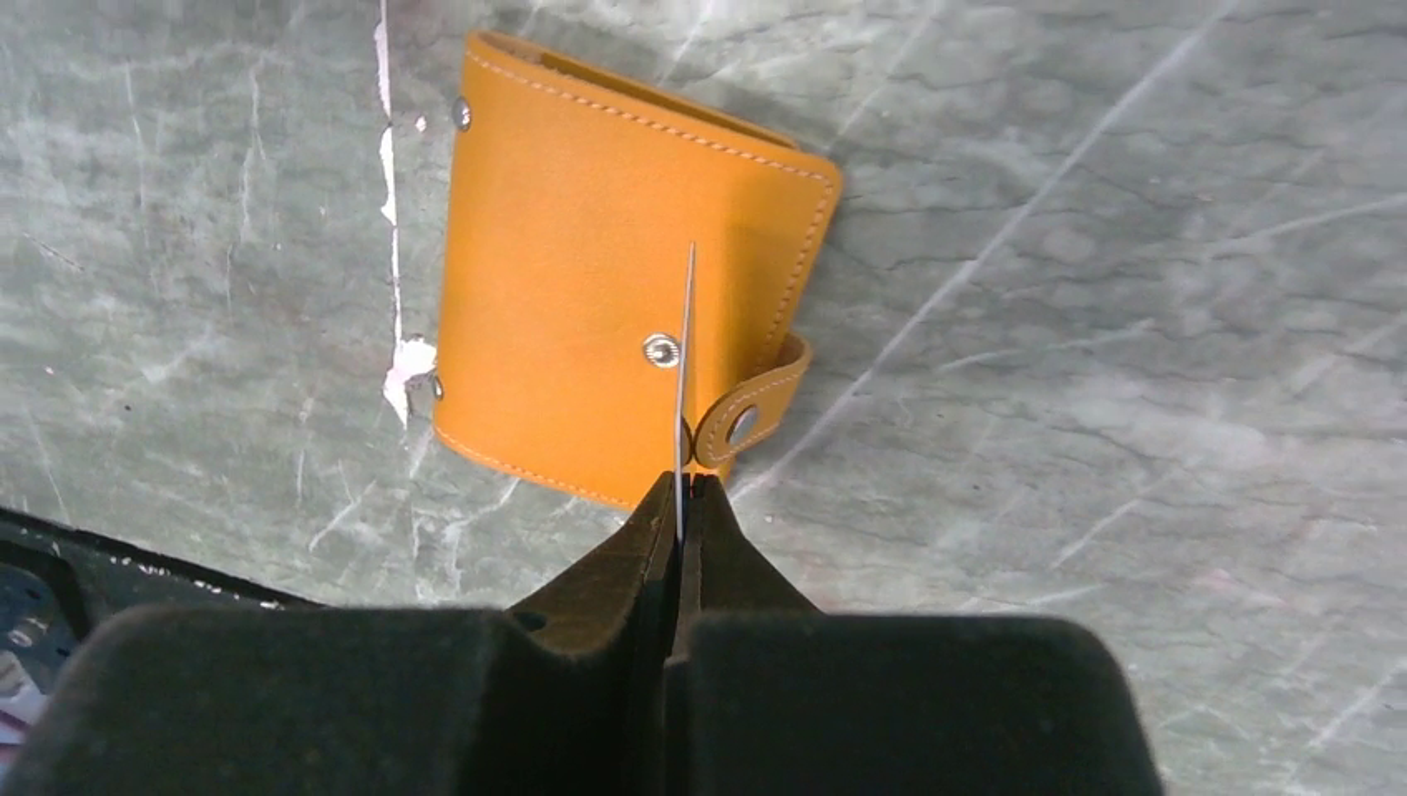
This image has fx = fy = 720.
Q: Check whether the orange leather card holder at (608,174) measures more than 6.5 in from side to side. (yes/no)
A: No
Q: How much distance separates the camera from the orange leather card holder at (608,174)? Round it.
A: 15 cm
